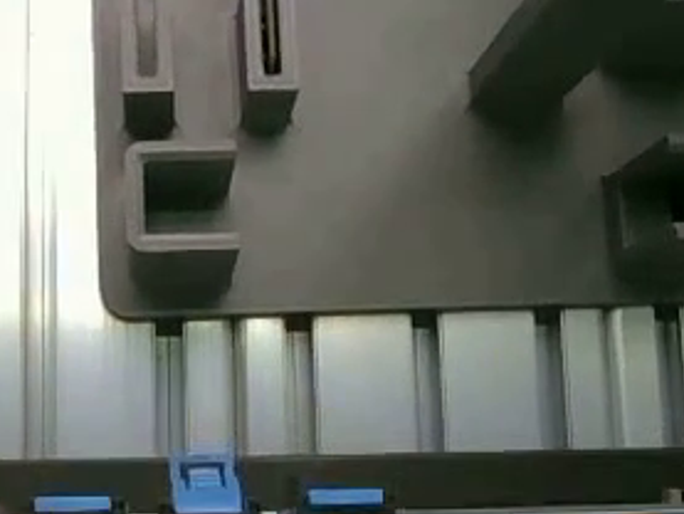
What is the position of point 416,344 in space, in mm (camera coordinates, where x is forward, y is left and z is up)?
(312, -23, -28)

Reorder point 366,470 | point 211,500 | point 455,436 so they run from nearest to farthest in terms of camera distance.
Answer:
1. point 211,500
2. point 366,470
3. point 455,436

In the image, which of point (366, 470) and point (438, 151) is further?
point (438, 151)

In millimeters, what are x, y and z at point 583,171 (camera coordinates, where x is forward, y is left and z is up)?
(329, -77, 26)

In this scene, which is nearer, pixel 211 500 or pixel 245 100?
pixel 211 500

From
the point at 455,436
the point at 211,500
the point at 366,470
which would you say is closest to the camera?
the point at 211,500

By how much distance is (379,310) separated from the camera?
30.8cm

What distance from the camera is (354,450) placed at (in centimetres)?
29.7

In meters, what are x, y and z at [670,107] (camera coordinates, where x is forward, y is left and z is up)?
(0.341, -0.107, 0.048)

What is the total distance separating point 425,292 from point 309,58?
0.274 feet

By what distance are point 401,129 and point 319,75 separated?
3.1cm

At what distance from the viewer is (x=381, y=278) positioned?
310 mm

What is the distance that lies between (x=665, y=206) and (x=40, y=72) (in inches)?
7.90

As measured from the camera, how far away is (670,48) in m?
0.335

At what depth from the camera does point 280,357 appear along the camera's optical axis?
0.302m

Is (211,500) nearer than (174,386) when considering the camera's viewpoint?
Yes

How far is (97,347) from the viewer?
0.956 feet

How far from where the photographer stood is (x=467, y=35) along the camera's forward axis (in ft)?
1.096

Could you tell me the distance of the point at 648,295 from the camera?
325 millimetres

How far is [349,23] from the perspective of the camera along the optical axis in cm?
32.7

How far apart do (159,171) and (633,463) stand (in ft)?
0.534

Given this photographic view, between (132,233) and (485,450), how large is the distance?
5.07 inches

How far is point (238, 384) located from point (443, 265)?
7.5 cm
